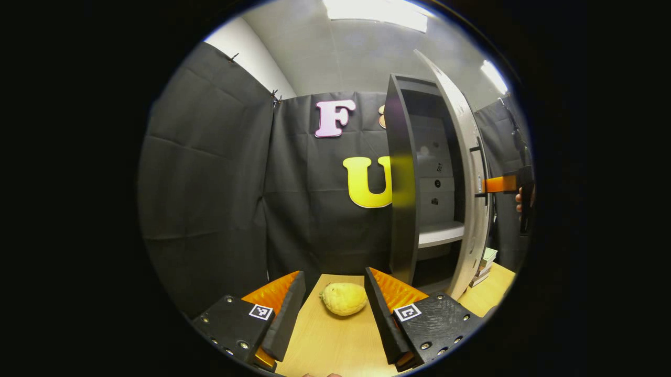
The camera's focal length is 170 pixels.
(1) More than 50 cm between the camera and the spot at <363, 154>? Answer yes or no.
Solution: Yes
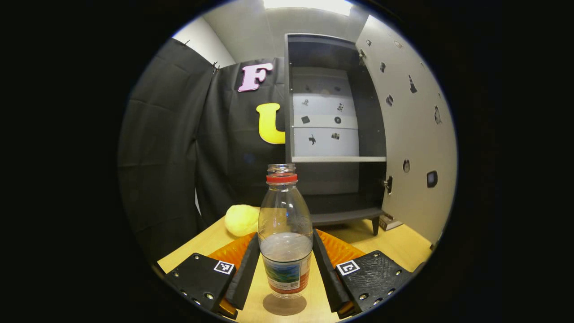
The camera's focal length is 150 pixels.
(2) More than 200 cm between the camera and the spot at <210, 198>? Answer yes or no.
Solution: No
